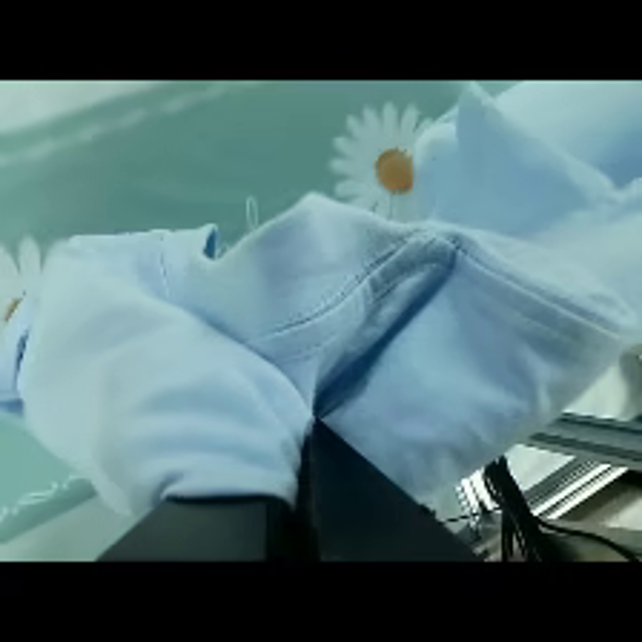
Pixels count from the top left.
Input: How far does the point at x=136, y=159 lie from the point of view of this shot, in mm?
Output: 510 millimetres
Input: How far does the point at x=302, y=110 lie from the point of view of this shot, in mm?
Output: 555 millimetres
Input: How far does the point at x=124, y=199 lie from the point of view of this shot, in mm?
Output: 505 millimetres
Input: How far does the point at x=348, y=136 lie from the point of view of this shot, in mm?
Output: 565 millimetres
